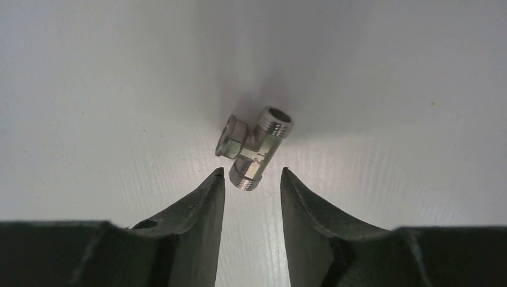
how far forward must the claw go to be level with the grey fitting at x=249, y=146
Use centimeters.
0.9 cm.
